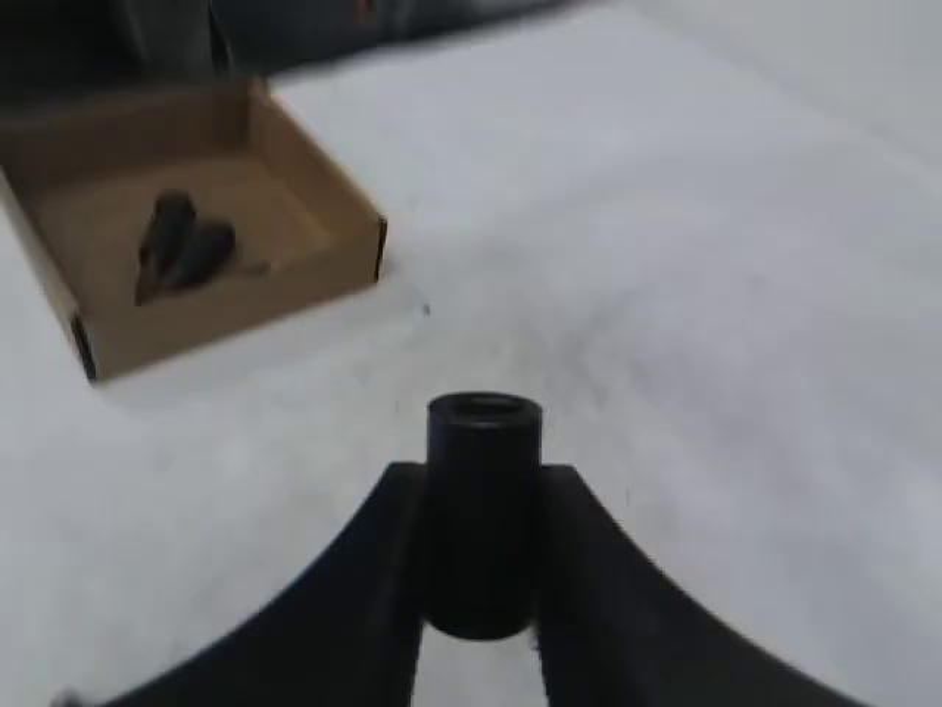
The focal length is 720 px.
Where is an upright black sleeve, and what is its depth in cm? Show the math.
Pixel: (483, 516)
Edge pixels: (474, 640), (490, 392)
Span in pixels = √((490 - 474)² + (640 - 392)²) = 249 px
Physical span ≈ 3.7 cm
Depth = focal length × physical span / span in pixels = 720 × 3.7 / 249 = 10.7 cm
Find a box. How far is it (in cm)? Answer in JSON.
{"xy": [295, 301], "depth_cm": 36.6}
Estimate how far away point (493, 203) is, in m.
0.474
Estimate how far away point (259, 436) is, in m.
0.317
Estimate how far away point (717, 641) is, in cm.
7.0
